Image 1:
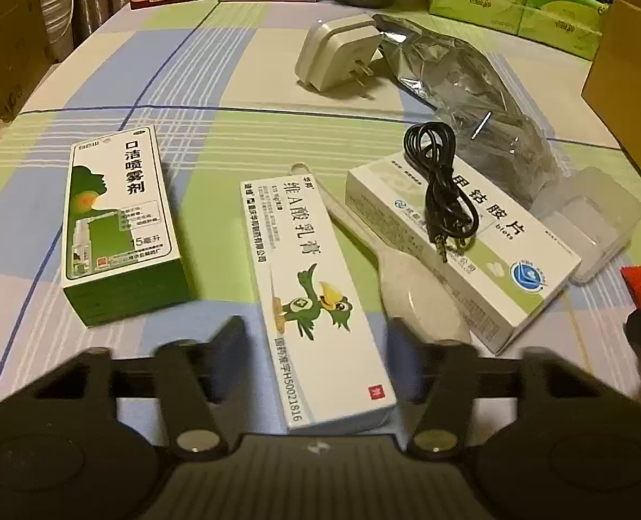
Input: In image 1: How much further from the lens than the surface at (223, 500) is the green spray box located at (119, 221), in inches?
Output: 4.6 inches
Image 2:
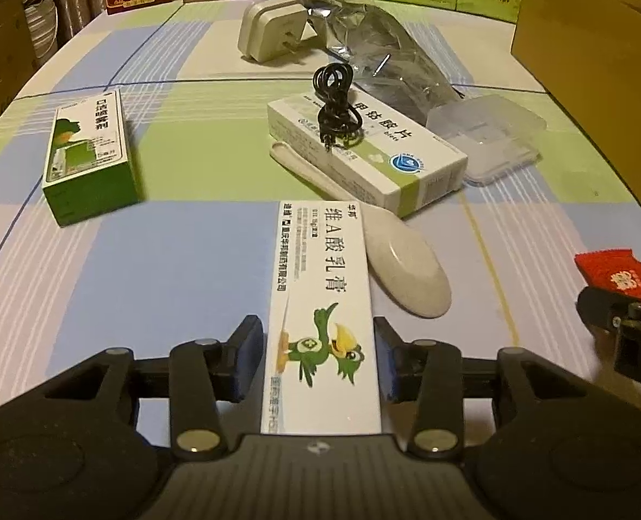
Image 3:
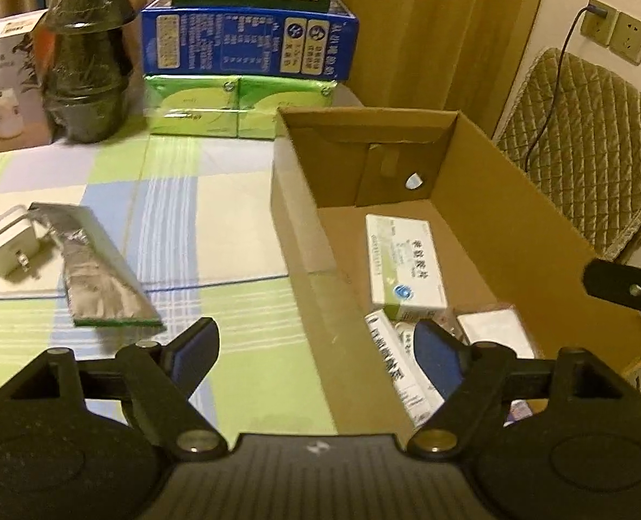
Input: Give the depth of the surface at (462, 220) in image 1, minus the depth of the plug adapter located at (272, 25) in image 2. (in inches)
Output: -5.2 inches
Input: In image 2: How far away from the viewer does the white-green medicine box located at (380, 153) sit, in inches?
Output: 8.6 inches
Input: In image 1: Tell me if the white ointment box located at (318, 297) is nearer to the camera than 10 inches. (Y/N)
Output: Y
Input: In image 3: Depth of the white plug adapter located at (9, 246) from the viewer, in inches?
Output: 11.7 inches
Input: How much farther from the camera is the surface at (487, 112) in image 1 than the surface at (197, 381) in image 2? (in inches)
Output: 5.6 inches
